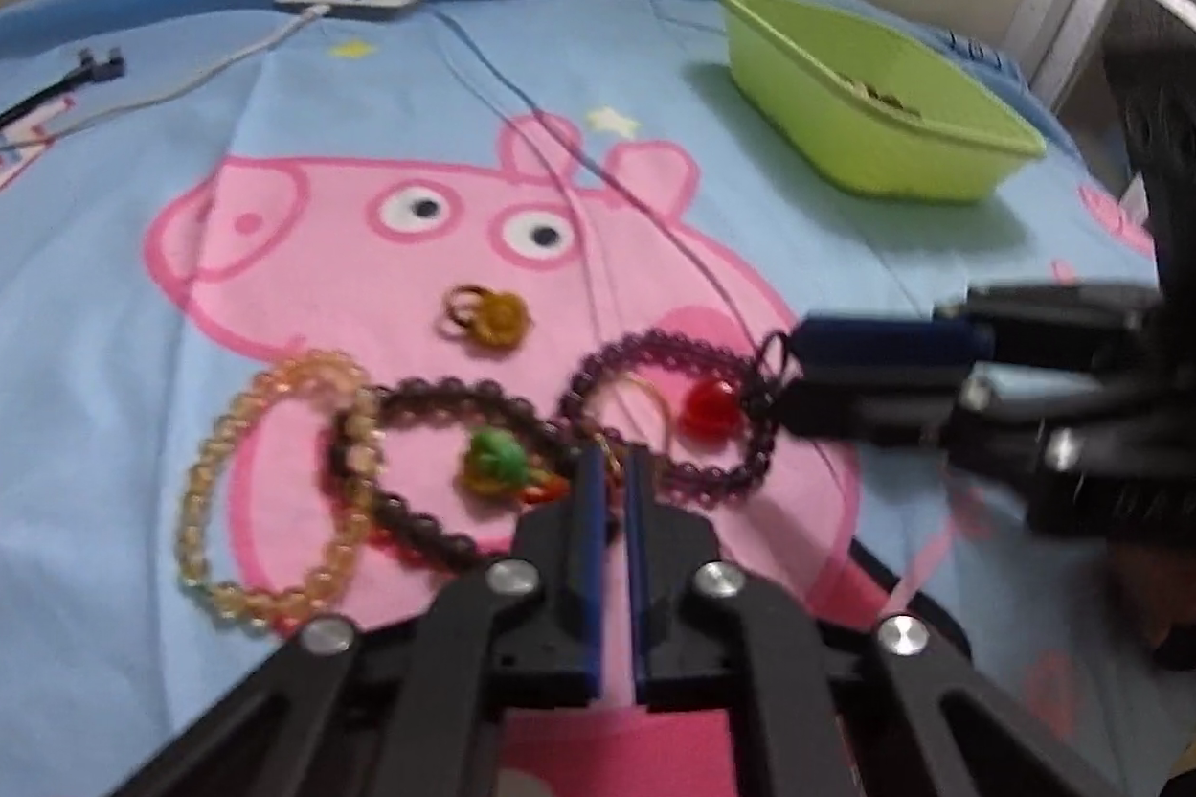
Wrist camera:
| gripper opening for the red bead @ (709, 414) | 0.7 inches |
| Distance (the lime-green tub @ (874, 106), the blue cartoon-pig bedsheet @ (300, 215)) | 9.0 inches |
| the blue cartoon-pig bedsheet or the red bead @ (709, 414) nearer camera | The red bead |
